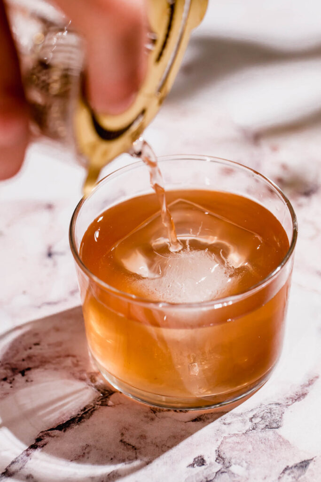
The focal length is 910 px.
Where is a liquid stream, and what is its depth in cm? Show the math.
Position in the image: (158, 189)
Edges: (140, 137), (178, 252)
Size in pixels = √((178 - 140)² + (252 - 137)²) = 121 px
Real size ≈ 5.0 cm
Depth = focal length · real size / size in pixels = 910 · 5.0 / 121 = 37.6 cm
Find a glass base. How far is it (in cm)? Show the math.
Position in the image: (178, 400)
Edges: (105, 379), (258, 389)
Size in pixels = √((258 - 105)² + (389 - 379)²) = 153 px
Real size ≈ 6.1 cm
Depth = focal length · real size / size in pixels = 910 · 6.1 / 153 = 36.3 cm
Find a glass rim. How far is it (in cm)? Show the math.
Position in the image: (186, 304)
Edges: (71, 245), (296, 233)
Size in pixels = √((296 - 71)² + (245 - 233)²) = 225 px
Real size ≈ 8.5 cm
Depth = focal length · real size / size in pixels = 910 · 8.5 / 225 = 34.4 cm
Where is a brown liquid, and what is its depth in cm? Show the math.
Position in the image: (193, 330)
Edges: (134, 394), (245, 199)
Size in pixels = √((245 - 134)² + (394 - 199)²) = 224 px
Real size ≈ 8.8 cm
Depth = focal length · real size / size in pixels = 910 · 8.8 / 224 = 35.8 cm
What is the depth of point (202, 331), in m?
0.338
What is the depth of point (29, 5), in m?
0.303
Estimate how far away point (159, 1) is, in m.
0.315
